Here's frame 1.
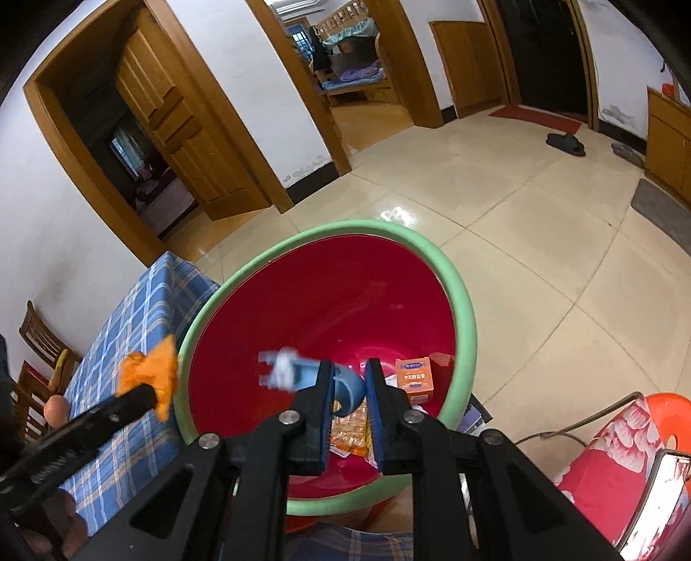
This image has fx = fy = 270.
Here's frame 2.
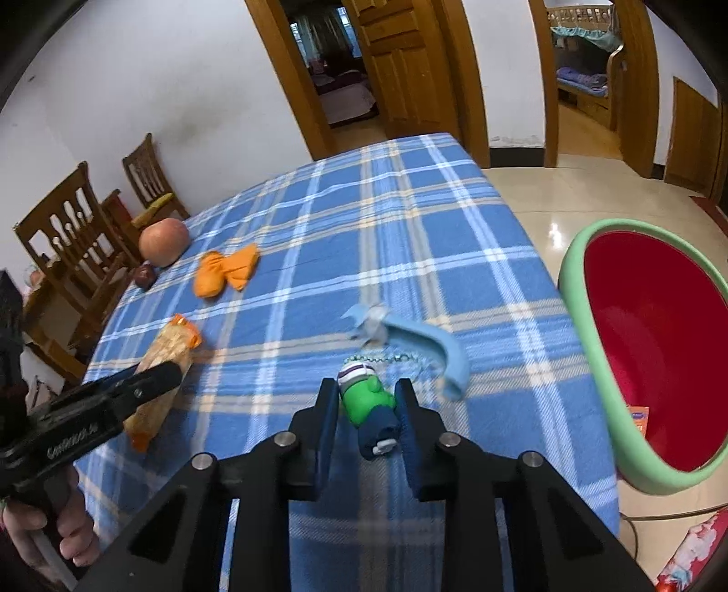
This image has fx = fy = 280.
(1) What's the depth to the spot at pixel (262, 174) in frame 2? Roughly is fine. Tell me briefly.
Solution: About 1482 millimetres from the camera.
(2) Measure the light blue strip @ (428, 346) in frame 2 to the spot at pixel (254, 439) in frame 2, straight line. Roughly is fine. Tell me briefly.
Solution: It comes to 109 millimetres.
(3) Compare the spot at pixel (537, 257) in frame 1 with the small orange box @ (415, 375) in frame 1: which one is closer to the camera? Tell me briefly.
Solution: That's the small orange box @ (415, 375) in frame 1.
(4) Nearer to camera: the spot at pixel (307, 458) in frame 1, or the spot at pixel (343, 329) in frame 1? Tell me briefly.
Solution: The spot at pixel (307, 458) in frame 1 is in front.
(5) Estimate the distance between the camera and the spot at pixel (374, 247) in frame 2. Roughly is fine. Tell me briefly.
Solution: The depth is 205 millimetres.
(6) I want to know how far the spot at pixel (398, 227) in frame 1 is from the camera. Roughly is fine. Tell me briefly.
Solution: Estimated at 203 millimetres.
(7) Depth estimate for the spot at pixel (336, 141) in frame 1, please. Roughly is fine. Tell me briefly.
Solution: 1439 millimetres from the camera.
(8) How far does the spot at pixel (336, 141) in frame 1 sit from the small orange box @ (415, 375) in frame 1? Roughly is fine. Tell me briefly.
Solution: Approximately 1567 millimetres.
